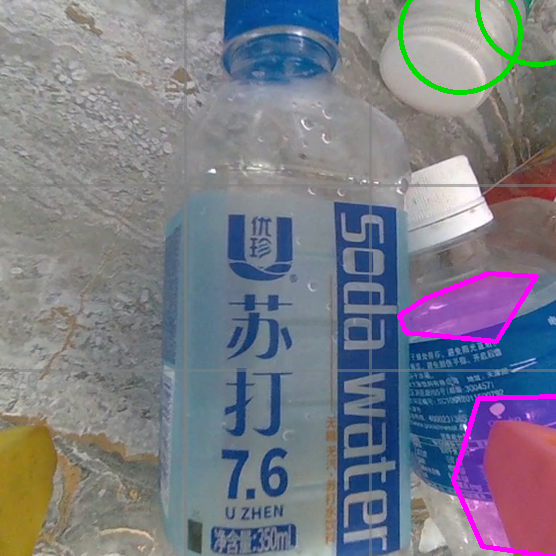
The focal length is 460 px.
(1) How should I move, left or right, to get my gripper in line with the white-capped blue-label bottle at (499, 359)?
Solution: right
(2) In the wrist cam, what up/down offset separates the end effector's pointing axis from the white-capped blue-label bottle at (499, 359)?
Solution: up 0.3 inches
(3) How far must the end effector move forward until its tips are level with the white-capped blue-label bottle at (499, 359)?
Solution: 0.8 inches
